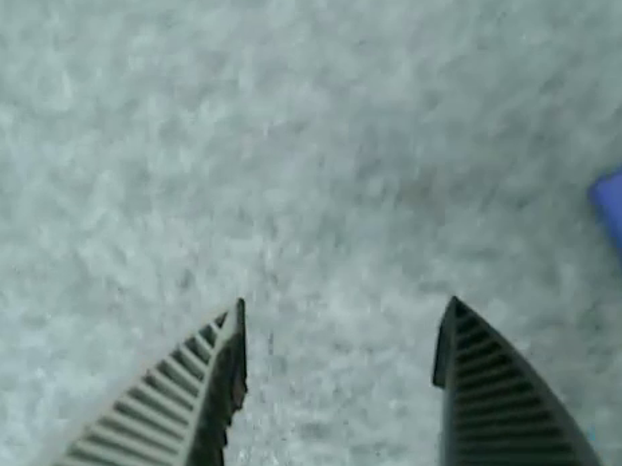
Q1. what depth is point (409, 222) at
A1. The camera is separated from point (409, 222) by 22.0 centimeters.

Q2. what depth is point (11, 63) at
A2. The camera is separated from point (11, 63) by 22.1 centimeters.

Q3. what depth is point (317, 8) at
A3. The camera is separated from point (317, 8) by 22.0 centimeters.

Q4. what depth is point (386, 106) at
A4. The camera is separated from point (386, 106) by 22.0 centimeters.

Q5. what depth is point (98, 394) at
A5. The camera is separated from point (98, 394) by 22.4 centimeters.

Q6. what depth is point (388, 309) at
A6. The camera is separated from point (388, 309) by 22.1 centimeters.

